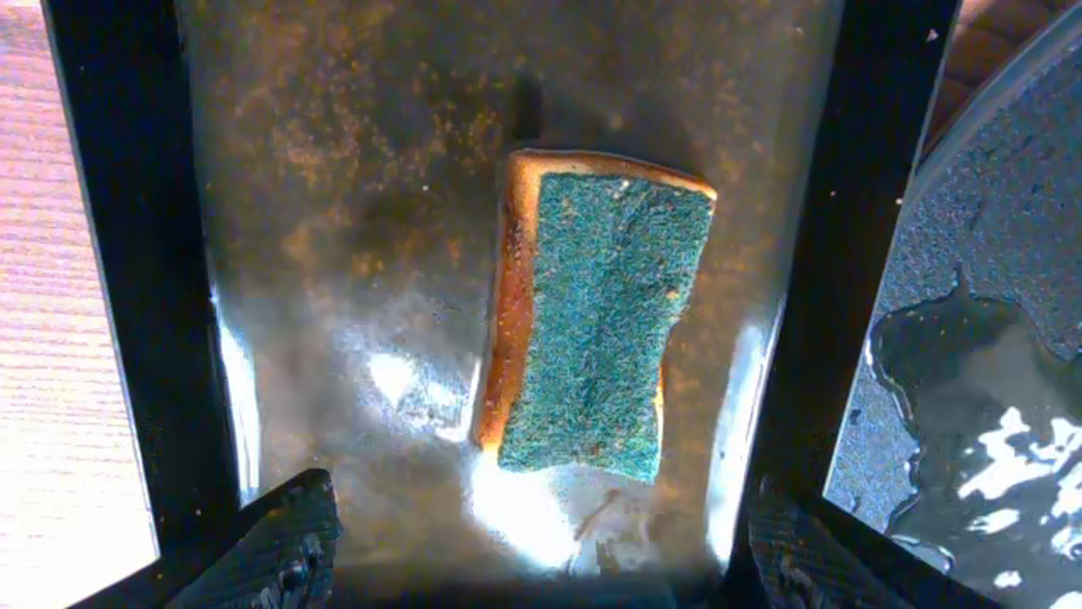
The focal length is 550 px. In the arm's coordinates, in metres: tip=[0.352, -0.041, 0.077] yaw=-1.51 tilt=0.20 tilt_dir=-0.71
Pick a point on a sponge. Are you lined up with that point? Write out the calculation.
Sponge: pixel (590, 313)
Where the gripper would land: (510, 359)
Offset right in the picture ≈ 0.021 m
Offset up in the picture ≈ 0.015 m
Picture right, in the arm's axes = (cos(yaw), sin(yaw)) = (cos(-1.51), sin(-1.51)) = (0.061, -0.998)
Picture up, in the arm's axes = (-sin(yaw), cos(yaw)) = (0.998, 0.061)
Move = offset right × picture right + offset up × picture up = 0.021 × (0.061, -0.998) + 0.015 × (0.998, 0.061) = (0.016, -0.020) m
New position = tip + move = (0.352, -0.041) + (0.016, -0.020) = (0.368, -0.061) m
Distance to move = √(0.016² + (-0.020)²) = 0.026 m
Lined up (within 0.02 m)? 0.026 ≥ 0.02, so no
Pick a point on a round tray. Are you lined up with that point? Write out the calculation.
Round tray: pixel (998, 339)
Where the gripper would land: (510, 359)
Offset right in the picture ≈ 0.180 m
Offset up in the picture ≈ -0.010 m, after correcting for the viewing angle (in raw pixels, the point is above the landing spot)
Picture right, in the arm's axes = (cos(yaw), sin(yaw)) = (cos(-1.51), sin(-1.51)) = (0.061, -0.998)
Picture up, in the arm's axes = (-sin(yaw), cos(yaw)) = (0.998, 0.061)
Move = offset right × picture right + offset up × picture up = 0.180 × (0.061, -0.998) + (-0.010) × (0.998, 0.061) = (0.001, -0.180) m
New position = tip + move = (0.352, -0.041) + (0.001, -0.180) = (0.353, -0.221) m
Distance to move = √(0.001² + (-0.180)²) = 0.180 m
Lined up (within 0.02 m)? 0.180 ≥ 0.02, so no
